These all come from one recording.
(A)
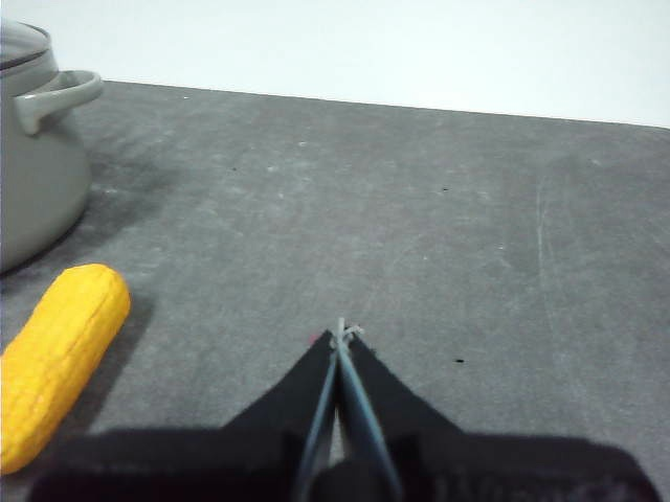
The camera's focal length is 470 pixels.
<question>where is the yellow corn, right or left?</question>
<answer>left</answer>
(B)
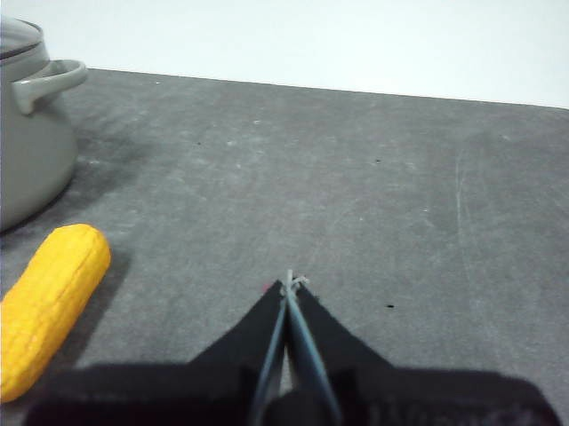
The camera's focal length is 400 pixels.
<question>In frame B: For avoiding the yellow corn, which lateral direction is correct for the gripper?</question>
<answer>right</answer>
